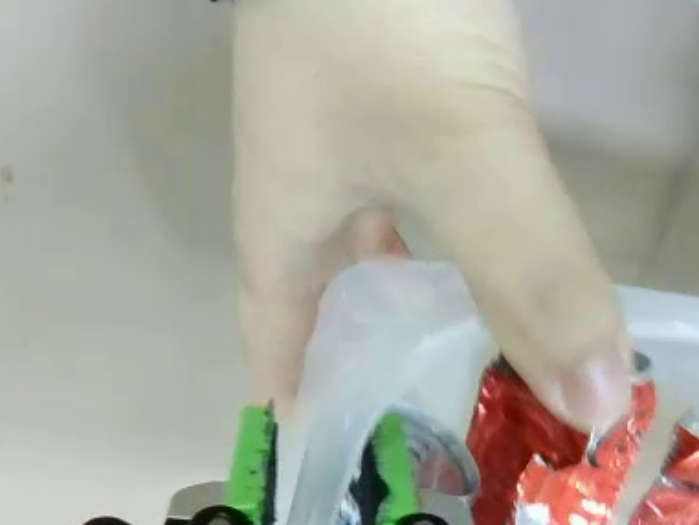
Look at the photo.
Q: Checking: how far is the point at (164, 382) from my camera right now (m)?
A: 0.357 m
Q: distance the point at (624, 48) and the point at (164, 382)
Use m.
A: 0.330 m
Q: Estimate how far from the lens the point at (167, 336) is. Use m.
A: 0.348 m
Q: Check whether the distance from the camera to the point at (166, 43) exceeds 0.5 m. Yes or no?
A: no
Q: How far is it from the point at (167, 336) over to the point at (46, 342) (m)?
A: 0.067 m
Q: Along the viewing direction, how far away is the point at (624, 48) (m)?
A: 0.360 m
